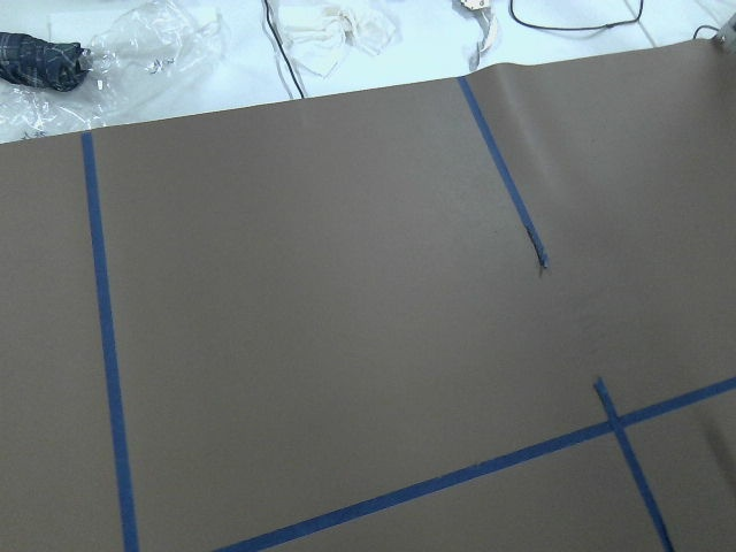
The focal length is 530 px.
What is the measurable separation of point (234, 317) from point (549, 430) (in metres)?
0.290

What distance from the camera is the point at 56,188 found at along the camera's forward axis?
0.493 meters

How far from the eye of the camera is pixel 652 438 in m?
0.471

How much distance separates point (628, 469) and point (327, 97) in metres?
0.464

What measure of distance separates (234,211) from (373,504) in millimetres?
288

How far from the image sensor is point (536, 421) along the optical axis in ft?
1.522

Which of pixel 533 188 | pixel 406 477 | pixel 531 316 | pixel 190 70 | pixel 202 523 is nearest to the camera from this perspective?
pixel 202 523

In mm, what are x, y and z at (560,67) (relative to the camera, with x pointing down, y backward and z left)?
(-255, -642, -231)

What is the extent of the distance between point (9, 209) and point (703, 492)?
2.159ft

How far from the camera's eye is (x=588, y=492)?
17.52 inches

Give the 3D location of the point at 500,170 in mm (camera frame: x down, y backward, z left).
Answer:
(-115, -569, -141)

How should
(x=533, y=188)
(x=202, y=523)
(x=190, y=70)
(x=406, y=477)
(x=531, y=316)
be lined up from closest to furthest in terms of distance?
(x=202, y=523), (x=406, y=477), (x=531, y=316), (x=533, y=188), (x=190, y=70)

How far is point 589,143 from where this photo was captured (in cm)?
60.1

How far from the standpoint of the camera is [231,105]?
0.674 meters

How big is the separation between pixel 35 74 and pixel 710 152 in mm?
789

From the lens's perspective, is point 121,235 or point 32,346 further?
point 121,235

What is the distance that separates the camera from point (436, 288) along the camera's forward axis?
19.80 inches

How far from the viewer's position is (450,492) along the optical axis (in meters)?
0.431

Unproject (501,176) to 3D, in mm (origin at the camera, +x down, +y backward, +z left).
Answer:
(-109, -566, -141)

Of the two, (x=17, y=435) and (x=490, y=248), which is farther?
(x=490, y=248)

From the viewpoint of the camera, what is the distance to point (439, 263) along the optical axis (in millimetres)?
514

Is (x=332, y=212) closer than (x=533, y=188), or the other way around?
(x=332, y=212)

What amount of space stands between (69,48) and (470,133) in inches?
18.69
